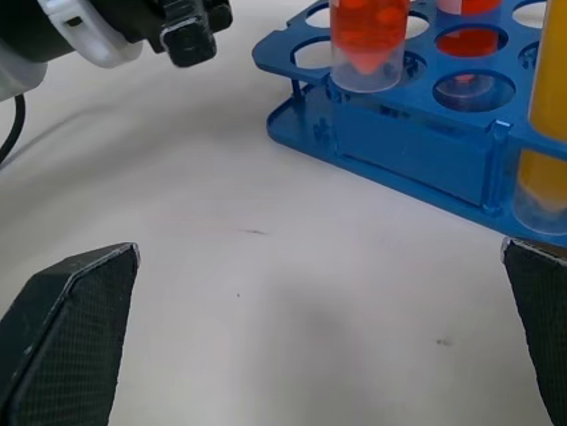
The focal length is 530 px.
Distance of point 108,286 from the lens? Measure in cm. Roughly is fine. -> 9 cm.
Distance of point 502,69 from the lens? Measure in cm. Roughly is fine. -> 21 cm.
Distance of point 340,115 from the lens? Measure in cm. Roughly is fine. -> 23 cm.
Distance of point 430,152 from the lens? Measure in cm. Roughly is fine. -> 21 cm.
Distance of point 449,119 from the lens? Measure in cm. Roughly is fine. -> 19 cm.
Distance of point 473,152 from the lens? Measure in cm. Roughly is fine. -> 19 cm.
